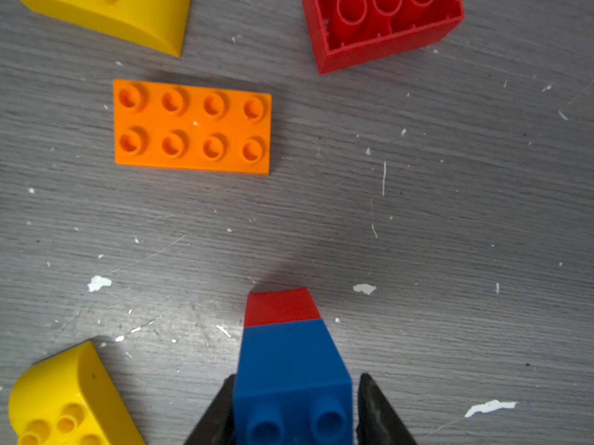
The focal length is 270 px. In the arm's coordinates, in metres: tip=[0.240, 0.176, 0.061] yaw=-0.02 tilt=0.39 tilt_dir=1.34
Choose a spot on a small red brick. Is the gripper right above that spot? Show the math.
Small red brick: pixel (280, 307)
Where the gripper would land: (306, 387)
Gap right in the picture ≈ -0.008 m
Gap up in the picture ≈ 0.020 m
Picture right, in the arm's axes = (cos(yaw), sin(yaw)) = (cos(-0.02), sin(-0.02)) = (1.000, -0.020)
Picture up, in the arm's axes = (-sin(yaw), cos(yaw)) = (0.020, 1.000)
Move = gap right × picture right + gap up × picture up = -0.008 × (1.000, -0.020) + 0.020 × (0.020, 1.000) = (-0.008, 0.020) m
Target = tip + move = (0.240, 0.176) + (-0.008, 0.020) = (0.232, 0.196) m
Length of the move = √((-0.008)² + 0.020²) = 0.022 m
Lined up (within 0.02 m)? 0.022 ≥ 0.02, so no
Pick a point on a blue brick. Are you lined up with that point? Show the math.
Blue brick: pixel (287, 352)
Where the gripper would land: (306, 387)
Gap right in the picture ≈ -0.006 m
Gap up in the picture ≈ 0.019 m
Picture right, in the arm's axes = (cos(yaw), sin(yaw)) = (cos(-0.02), sin(-0.02)) = (1.000, -0.020)
Picture up, in the arm's axes = (-sin(yaw), cos(yaw)) = (0.020, 1.000)
Move = gap right × picture right + gap up × picture up = -0.006 × (1.000, -0.020) + 0.019 × (0.020, 1.000) = (-0.006, 0.019) m
Target = tip + move = (0.240, 0.176) + (-0.006, 0.019) = (0.234, 0.195) m
Length of the move = √((-0.006)² + 0.019²) = 0.01992 m
Lined up (within 0.02 m)? 0.01992 < 0.02, so yes
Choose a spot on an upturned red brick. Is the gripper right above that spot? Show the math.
Upturned red brick: pixel (384, 24)
Where the gripper would land: (306, 387)
Gap right in the picture ≈ 0.035 m
Gap up in the picture ≈ 0.131 m
Picture right, in the arm's axes = (cos(yaw), sin(yaw)) = (cos(-0.02), sin(-0.02)) = (1.000, -0.020)
Picture up, in the arm's axes = (-sin(yaw), cos(yaw)) = (0.020, 1.000)
Move = gap right × picture right + gap up × picture up = 0.035 × (1.000, -0.020) + 0.131 × (0.020, 1.000) = (0.038, 0.130) m
Target = tip + move = (0.240, 0.176) + (0.038, 0.130) = (0.278, 0.306) m
Length of the move = √(0.038² + 0.130²) = 0.135 m
Lined up (within 0.02 m)? 0.135 ≥ 0.02, so no
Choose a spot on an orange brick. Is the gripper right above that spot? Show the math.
Orange brick: pixel (192, 127)
Where the gripper would land: (306, 387)
Gap right in the picture ≈ -0.044 m
Gap up in the picture ≈ 0.088 m
Picture right, in the arm's axes = (cos(yaw), sin(yaw)) = (cos(-0.02), sin(-0.02)) = (1.000, -0.020)
Picture up, in the arm's axes = (-sin(yaw), cos(yaw)) = (0.020, 1.000)
Move = gap right × picture right + gap up × picture up = -0.044 × (1.000, -0.020) + 0.088 × (0.020, 1.000) = (-0.042, 0.089) m
Target = tip + move = (0.240, 0.176) + (-0.042, 0.089) = (0.198, 0.265) m
Length of the move = √((-0.042)² + 0.089²) = 0.098 m
Lined up (within 0.02 m)? 0.098 ≥ 0.02, so no
